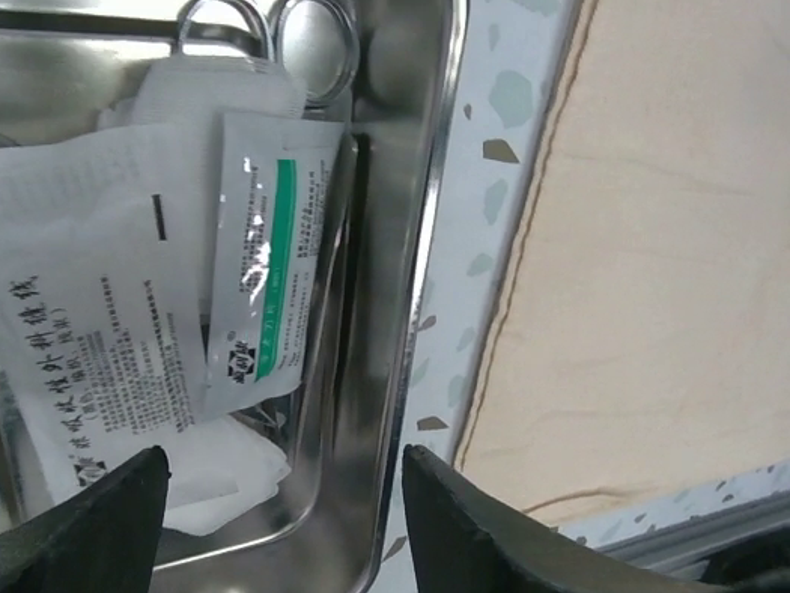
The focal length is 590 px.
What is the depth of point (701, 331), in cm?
30.8
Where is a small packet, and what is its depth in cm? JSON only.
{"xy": [276, 160], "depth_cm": 16.1}
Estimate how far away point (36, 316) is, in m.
0.154
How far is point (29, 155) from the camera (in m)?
0.135
